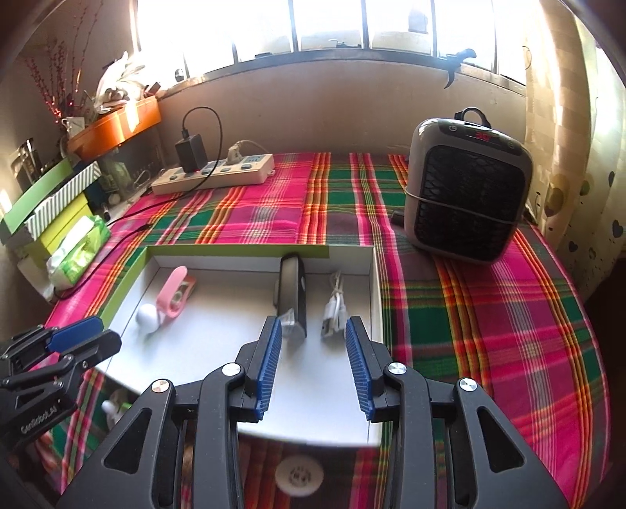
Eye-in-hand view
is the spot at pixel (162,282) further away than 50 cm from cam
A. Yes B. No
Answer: B.
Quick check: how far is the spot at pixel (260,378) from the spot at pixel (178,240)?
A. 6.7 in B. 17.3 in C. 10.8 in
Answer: C.
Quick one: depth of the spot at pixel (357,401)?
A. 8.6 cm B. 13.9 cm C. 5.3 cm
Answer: B.
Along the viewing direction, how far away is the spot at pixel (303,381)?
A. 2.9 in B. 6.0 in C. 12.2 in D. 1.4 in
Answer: B.
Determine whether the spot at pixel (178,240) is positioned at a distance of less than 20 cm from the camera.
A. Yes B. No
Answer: B.
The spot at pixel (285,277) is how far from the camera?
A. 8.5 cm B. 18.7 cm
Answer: B.
